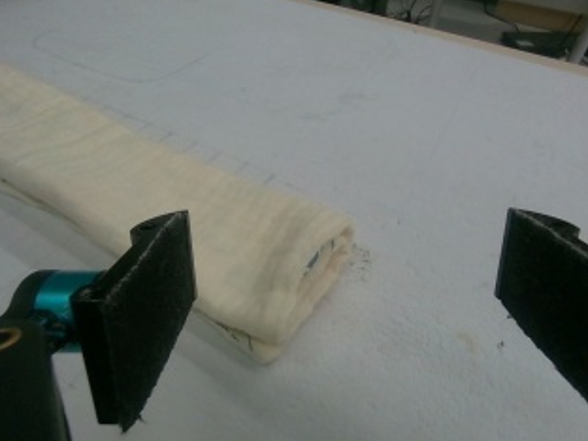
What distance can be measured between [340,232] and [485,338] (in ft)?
0.25

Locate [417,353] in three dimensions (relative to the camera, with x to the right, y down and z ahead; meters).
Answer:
(0.051, 0.054, 0.167)

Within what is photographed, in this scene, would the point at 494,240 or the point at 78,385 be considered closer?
the point at 78,385

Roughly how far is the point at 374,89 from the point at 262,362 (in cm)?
23.3

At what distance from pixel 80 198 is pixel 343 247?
122mm

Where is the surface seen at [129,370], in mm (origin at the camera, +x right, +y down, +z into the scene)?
(-28, 26, 71)

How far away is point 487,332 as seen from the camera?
17.4 centimetres

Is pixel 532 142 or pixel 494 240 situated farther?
pixel 532 142

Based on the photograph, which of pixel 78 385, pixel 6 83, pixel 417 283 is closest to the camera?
pixel 78 385

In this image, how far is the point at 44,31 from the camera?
369 millimetres

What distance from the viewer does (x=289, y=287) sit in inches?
5.97

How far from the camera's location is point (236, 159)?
0.819 feet

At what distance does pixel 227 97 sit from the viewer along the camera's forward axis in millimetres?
300

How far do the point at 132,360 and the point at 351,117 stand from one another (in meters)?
0.24

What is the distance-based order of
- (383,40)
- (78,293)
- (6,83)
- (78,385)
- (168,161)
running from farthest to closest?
(383,40)
(6,83)
(168,161)
(78,385)
(78,293)

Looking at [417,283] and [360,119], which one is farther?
[360,119]

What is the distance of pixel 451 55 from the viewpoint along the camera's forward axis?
36.5 centimetres

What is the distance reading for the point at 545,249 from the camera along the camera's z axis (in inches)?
3.28

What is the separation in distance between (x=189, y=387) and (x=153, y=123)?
0.599 ft

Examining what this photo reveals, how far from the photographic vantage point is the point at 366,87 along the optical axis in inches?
12.47

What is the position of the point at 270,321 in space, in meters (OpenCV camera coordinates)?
(-0.008, 0.036, 0.146)

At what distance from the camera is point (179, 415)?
14.8cm

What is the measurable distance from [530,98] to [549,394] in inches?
9.64
